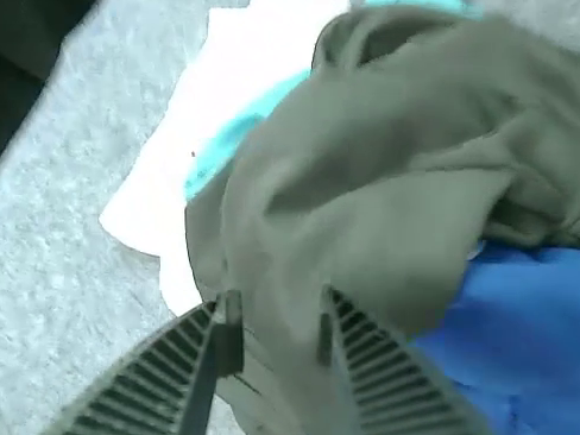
Question: Check which of the surface at (395, 134) and the surface at (432, 282) is farther from the camera.
Answer: the surface at (395, 134)

Question: Measure the surface at (395, 134) to the surface at (58, 166), straight line.
Answer: approximately 25.1 cm

Question: Find the depth of the surface at (327, 259).
Answer: approximately 16.1 cm

Question: From the camera, how far is the surface at (58, 166)?
Answer: approximately 35.0 cm

